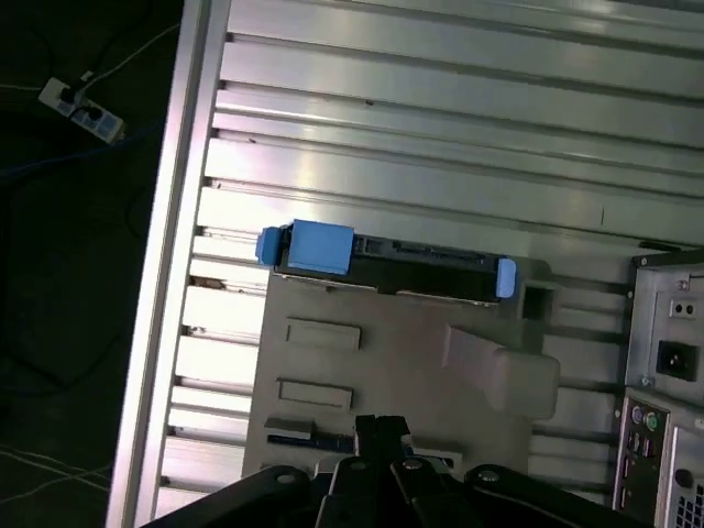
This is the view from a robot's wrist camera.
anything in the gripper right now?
I can't see anything held in the black gripper at the bottom edge.

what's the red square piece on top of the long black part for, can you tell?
That piece is blue, not red; purpose unclear.

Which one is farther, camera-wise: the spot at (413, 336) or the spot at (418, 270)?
the spot at (413, 336)

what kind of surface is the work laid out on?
It's a silver metal table with long parallel grooves.

